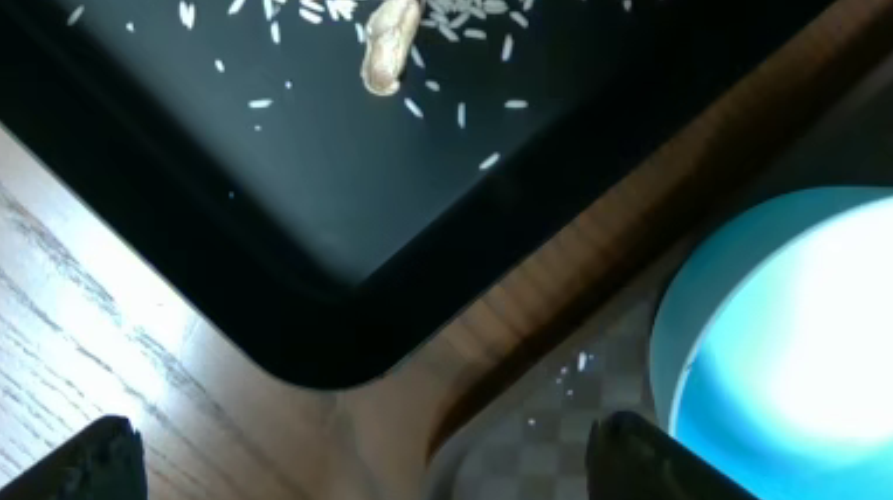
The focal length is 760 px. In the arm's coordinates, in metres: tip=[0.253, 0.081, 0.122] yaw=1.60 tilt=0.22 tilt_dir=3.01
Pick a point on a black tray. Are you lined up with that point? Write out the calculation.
Black tray: pixel (326, 227)
Spot straight below the gripper: (343, 193)
Gap right in the image ≈ -0.004 m
Gap up in the image ≈ -0.011 m
Image right, in the arm's axes = (cos(yaw), sin(yaw)) = (cos(1.60), sin(1.60)) = (-0.029, 1.000)
Image up, in the arm's axes = (-sin(yaw), cos(yaw)) = (-1.000, -0.029)
Move = gap right * image right + gap up * image up = -0.004 * (-0.029, 1.000) + (-0.011) * (-1.000, -0.029) = (0.011, -0.004) m
New position = tip + move = (0.253, 0.081) + (0.011, -0.004) = (0.264, 0.077) m
Distance to move = sqrt(0.011^2 + (-0.004)^2) = 0.012 m
Lined up (within 0.02 m)? 0.012 < 0.02, so yes
